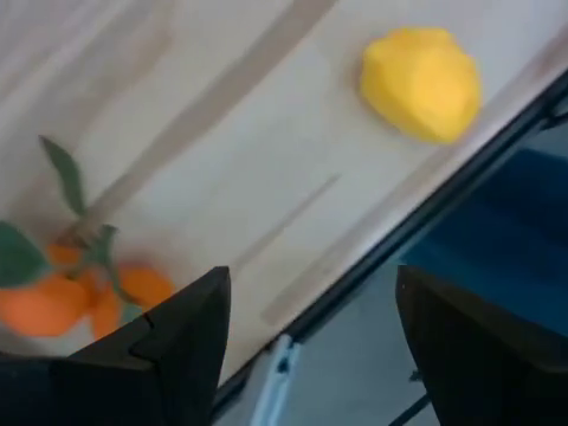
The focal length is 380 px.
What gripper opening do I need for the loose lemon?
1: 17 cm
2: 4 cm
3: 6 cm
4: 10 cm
3
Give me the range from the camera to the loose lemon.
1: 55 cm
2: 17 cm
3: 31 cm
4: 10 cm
2
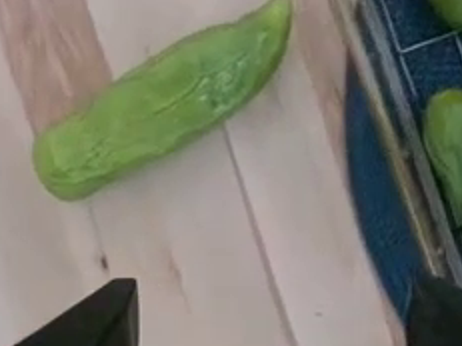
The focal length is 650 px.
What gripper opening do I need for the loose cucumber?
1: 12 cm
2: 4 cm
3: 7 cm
2
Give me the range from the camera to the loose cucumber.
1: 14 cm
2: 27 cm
2
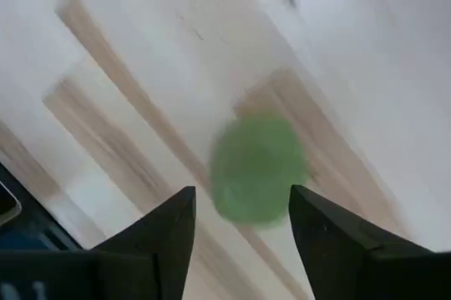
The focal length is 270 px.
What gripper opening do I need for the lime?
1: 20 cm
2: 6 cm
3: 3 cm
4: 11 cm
2
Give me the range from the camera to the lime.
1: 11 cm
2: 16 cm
2
